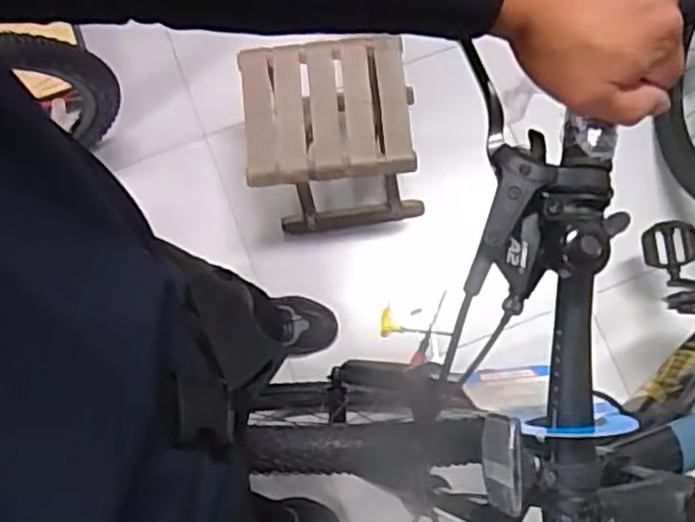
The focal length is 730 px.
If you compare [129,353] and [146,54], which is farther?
[146,54]

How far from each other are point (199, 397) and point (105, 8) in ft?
0.671

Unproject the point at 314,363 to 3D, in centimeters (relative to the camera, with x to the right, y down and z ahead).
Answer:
(-6.1, 19.8, 141.6)

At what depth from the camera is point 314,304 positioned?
145.9cm

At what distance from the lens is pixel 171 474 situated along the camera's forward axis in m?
0.383

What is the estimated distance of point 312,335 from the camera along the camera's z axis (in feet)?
4.589

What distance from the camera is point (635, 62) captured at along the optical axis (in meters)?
0.388

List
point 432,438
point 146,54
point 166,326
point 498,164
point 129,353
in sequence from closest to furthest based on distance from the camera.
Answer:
point 129,353 → point 166,326 → point 498,164 → point 432,438 → point 146,54

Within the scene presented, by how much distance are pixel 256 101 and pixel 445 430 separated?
31.37 inches

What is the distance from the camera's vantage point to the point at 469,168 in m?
1.459

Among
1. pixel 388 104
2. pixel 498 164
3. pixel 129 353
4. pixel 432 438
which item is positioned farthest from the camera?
pixel 388 104

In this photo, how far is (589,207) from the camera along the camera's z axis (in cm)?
42.7

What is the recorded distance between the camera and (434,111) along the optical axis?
149.9cm

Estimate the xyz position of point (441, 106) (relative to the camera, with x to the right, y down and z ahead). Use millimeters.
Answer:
(195, -316, 1492)

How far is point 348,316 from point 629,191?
1.937 ft

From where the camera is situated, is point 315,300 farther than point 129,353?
Yes

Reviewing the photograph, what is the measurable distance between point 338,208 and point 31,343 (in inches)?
46.36

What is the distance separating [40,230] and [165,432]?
0.419 ft

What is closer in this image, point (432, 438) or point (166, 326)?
point (166, 326)

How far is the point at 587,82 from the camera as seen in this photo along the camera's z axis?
0.399 m

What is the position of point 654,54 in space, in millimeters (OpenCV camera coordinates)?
(168, -112, 391)

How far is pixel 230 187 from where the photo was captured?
151.0 centimetres

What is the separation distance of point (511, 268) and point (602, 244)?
0.235ft
